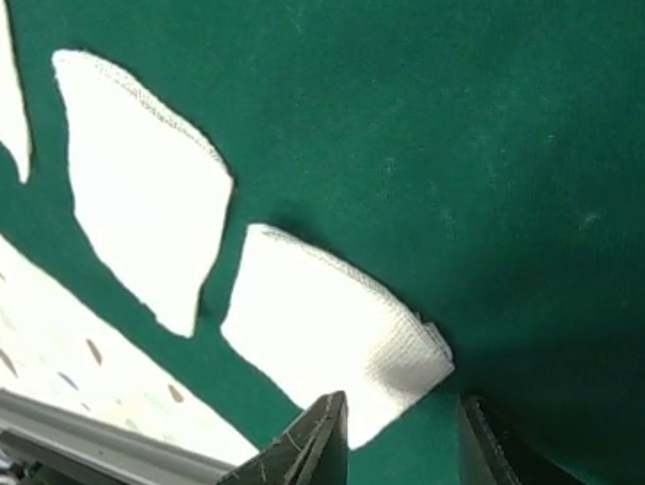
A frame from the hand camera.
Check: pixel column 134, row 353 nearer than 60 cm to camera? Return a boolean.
True
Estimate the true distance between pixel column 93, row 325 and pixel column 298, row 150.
17.1 cm.
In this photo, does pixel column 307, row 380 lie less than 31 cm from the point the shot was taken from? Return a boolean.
True
